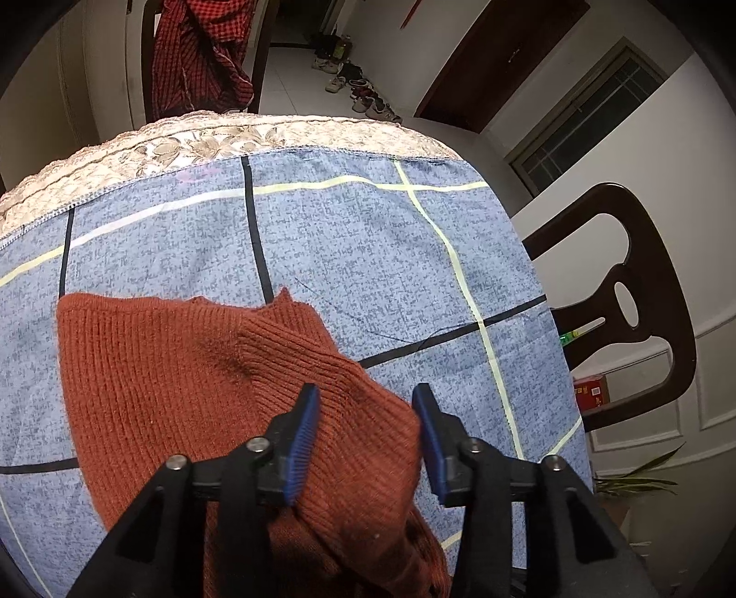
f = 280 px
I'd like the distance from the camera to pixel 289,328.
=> That's 148 millimeters.
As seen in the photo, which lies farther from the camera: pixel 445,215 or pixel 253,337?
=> Farther: pixel 445,215
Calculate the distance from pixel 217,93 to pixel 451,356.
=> 924 millimeters or so.
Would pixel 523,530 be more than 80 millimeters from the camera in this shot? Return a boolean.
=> True
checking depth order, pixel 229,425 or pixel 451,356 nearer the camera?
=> Pixel 229,425 is closer to the camera.
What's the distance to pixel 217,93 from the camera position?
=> Estimated at 560 millimeters.
